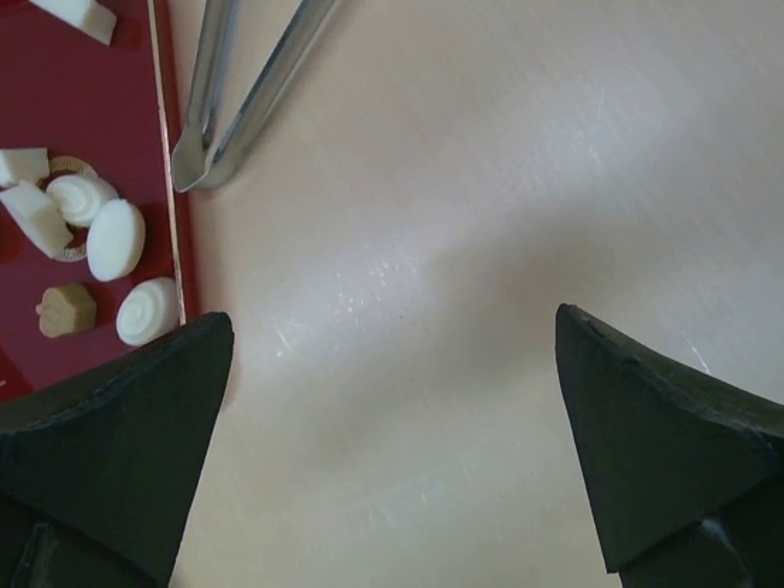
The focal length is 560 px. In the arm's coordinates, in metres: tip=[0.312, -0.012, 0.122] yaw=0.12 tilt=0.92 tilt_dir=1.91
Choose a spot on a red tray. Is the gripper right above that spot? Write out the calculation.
Red tray: pixel (37, 84)
Spot straight below the gripper: (463, 298)
Error right in the picture ≈ -0.227 m
Error up in the picture ≈ 0.114 m
Picture right, in the arm's axes = (cos(yaw), sin(yaw)) = (cos(0.12), sin(0.12)) = (0.993, 0.120)
Picture up, in the arm's axes = (-sin(yaw), cos(yaw)) = (-0.120, 0.993)
Move = error right × picture right + error up × picture up = -0.227 × (0.993, 0.120) + 0.114 × (-0.120, 0.993) = (-0.239, 0.086) m
New position = tip + move = (0.312, -0.012) + (-0.239, 0.086) = (0.073, 0.074) m
Distance to move = √((-0.239)² + 0.086²) = 0.254 m
Lined up (within 0.02 m)? 0.254 ≥ 0.02, so no
